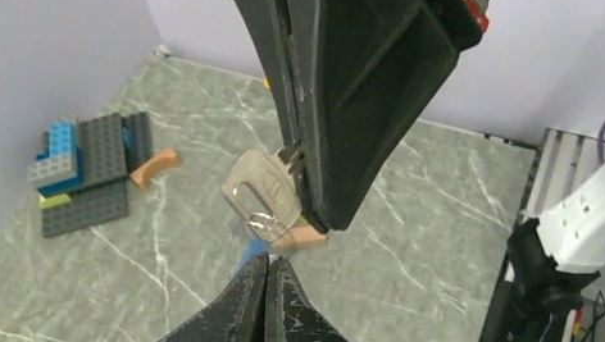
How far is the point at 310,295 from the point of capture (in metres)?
0.716

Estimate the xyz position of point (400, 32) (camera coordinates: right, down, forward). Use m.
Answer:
(0.032, -0.045, 0.185)

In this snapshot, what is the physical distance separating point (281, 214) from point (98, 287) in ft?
2.226

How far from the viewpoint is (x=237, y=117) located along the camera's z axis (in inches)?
36.64

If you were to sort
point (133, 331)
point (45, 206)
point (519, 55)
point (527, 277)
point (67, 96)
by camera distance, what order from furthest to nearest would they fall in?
point (67, 96)
point (45, 206)
point (519, 55)
point (133, 331)
point (527, 277)

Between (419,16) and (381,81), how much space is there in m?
0.027

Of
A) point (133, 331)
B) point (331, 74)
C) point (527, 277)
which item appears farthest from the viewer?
point (133, 331)

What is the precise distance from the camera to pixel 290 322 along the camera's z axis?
94mm

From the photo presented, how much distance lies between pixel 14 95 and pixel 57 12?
0.141 metres

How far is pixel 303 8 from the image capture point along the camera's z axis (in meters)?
0.170

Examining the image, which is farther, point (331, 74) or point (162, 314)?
point (162, 314)

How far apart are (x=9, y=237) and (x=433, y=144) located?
25.98 inches

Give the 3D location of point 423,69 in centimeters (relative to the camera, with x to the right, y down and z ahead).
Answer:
(4.2, -3.5, 19.5)

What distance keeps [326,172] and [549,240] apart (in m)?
0.460

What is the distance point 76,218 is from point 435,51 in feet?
2.432

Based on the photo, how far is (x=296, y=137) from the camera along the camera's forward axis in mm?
171

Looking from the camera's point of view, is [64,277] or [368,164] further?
[64,277]

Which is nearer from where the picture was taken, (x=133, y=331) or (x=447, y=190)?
(x=133, y=331)

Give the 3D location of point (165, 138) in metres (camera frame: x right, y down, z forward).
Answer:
(-0.226, -0.052, 0.917)

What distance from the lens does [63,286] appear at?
760 millimetres

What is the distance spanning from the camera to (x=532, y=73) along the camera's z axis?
779mm

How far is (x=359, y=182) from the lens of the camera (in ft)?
0.566

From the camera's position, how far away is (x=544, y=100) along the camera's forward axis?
80.4 centimetres
